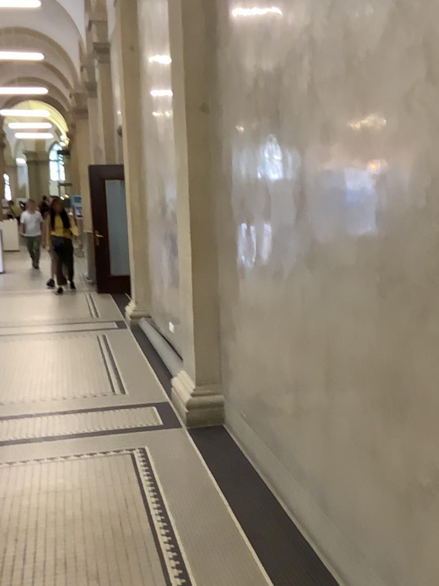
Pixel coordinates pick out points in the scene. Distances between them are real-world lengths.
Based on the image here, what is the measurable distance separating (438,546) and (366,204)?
3.74 ft

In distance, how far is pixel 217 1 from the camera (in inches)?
183

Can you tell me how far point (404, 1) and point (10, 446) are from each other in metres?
3.67

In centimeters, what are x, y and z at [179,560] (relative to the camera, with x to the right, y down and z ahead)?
(-17, 116, 315)

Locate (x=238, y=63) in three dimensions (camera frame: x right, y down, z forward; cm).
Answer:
(11, -127, 414)

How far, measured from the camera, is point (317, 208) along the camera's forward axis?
3.00 metres

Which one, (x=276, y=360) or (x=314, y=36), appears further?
(x=276, y=360)

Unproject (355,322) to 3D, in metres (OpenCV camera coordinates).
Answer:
(0.50, 0.11, 2.67)

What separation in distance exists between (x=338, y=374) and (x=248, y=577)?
94cm

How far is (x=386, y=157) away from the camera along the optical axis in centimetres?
235

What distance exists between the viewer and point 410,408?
2.26m

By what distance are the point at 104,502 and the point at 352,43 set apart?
2.56 meters

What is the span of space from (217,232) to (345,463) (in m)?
2.42

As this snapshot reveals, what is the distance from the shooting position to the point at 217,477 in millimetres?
4101

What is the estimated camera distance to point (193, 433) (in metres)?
4.92

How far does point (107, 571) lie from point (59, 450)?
167 cm

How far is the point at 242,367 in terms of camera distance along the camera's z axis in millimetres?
4458

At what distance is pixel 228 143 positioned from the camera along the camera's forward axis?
4.57 meters

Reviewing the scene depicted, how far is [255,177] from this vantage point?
12.7 ft
